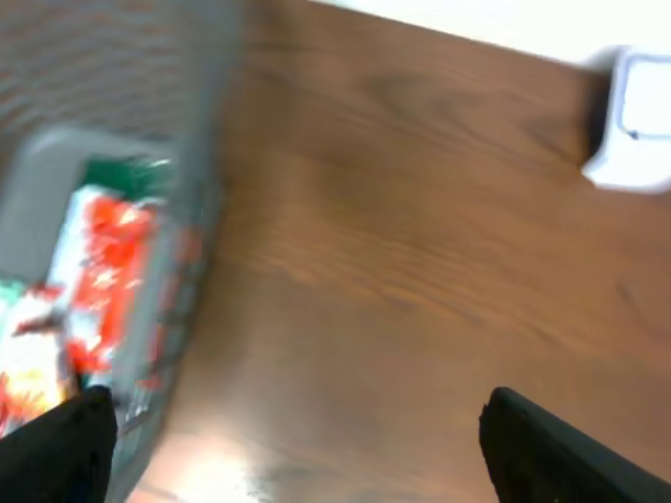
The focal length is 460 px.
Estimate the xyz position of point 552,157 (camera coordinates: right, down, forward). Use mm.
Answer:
(258, -113, 566)

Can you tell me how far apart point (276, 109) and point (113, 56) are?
0.214 m

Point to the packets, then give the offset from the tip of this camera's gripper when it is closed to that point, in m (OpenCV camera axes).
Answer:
[102, 280], offset (-0.215, -0.006, 0.323)

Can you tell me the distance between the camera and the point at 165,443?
17.79 inches

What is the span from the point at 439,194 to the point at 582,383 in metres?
0.255

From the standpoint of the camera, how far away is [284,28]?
0.570 meters

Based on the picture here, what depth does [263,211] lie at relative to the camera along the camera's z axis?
0.516 metres

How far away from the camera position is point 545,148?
22.34 inches

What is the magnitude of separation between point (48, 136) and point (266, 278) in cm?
28.8

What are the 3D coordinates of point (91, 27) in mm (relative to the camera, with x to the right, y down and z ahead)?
(-189, -174, 333)

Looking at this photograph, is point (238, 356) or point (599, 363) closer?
point (238, 356)

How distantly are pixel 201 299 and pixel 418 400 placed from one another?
0.256 meters

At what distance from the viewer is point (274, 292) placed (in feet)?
1.631

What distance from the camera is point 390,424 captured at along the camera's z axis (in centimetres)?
48.0

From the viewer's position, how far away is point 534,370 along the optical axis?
0.508 m

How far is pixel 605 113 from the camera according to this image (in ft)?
1.923

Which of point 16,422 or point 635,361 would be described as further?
point 635,361

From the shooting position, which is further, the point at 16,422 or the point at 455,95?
the point at 455,95
